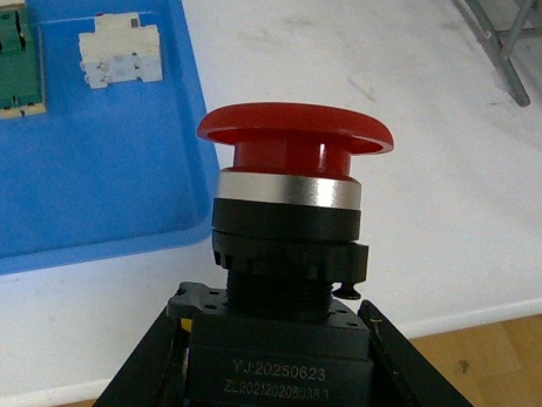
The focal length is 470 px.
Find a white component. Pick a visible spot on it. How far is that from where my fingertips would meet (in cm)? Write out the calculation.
Where the fingertips would meet: at (261, 299), depth: about 10.2 cm
White component: at (122, 52), depth: about 43.8 cm
Forward = object depth - fingertip depth = 43.8 - 10.2 = 33.6 cm
Right of the fingertips: about -10.0 cm
Down from the fingertips: about -16.0 cm
Straight-line distance = sqrt(forward^2 + right^2 + down^2) = sqrt(33.6^2 + (-10.0)^2 + (-16.0)^2) = 38.5 cm
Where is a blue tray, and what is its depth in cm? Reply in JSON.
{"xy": [104, 176], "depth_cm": 41.1}
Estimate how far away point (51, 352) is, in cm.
33.8
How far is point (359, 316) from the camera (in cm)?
9.1
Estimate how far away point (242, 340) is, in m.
0.077
